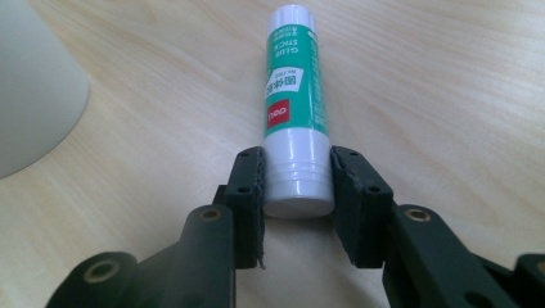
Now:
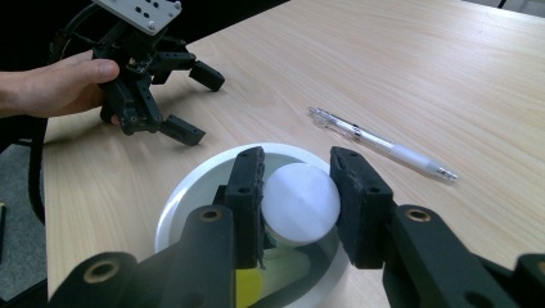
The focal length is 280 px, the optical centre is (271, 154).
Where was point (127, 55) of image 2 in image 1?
moved
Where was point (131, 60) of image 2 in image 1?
moved
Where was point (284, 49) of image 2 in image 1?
out of view
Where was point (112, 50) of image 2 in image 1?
moved
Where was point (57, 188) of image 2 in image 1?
out of view
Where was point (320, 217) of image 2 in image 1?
moved
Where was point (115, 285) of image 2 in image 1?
on the gripper
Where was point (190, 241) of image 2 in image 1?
on the gripper
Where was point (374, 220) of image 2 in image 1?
on the gripper
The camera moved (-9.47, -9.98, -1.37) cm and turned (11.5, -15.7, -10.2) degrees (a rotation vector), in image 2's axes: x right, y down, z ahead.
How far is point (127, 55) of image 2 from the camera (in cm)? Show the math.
Match in image 1: it moved, so can't triangulate
Depth by eye: about 26.6 cm
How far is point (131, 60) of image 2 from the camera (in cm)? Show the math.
Match in image 1: it moved, so can't triangulate
Depth by eye: about 26.8 cm
